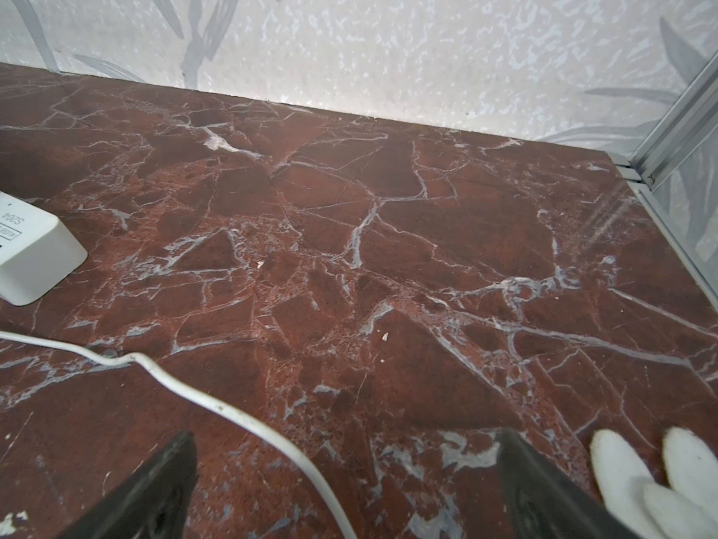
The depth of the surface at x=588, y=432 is 175 mm.
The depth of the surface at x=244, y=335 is 185 mm.
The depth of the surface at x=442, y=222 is 270 mm.
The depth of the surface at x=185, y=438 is 86 mm.
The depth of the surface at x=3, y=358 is 160 mm.
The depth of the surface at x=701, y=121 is 356 mm.
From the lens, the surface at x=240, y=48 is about 375 mm away.
